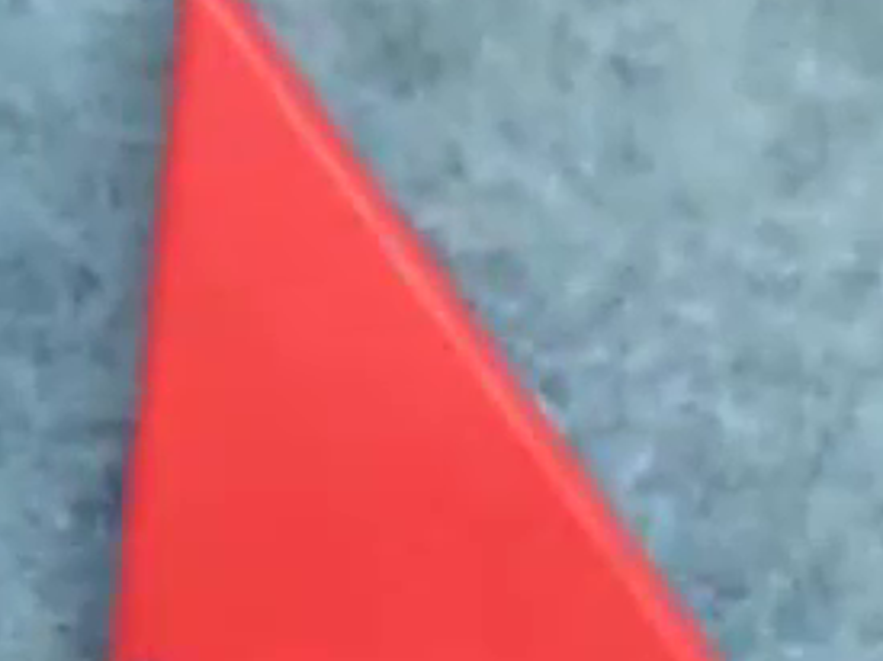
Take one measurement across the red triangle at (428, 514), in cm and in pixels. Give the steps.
True size ≈ 4.0 cm
Opposite edges: (125, 497), (622, 526)
Size in pixels = √((622 − 125)² + (526 − 497)²) = 498 px
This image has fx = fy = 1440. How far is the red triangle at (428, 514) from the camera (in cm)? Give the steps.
Depth = focal length × true size ÷ size in pixels = 1440 × 4.0 ÷ 498 = 11.6 cm
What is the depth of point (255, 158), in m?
0.107
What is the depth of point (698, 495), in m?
0.120
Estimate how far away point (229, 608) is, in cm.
11.9
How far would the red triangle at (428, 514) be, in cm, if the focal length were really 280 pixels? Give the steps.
Depth = focal length × true size ÷ size in pixels = 280 × 4.0 ÷ 498 = 2.2 cm
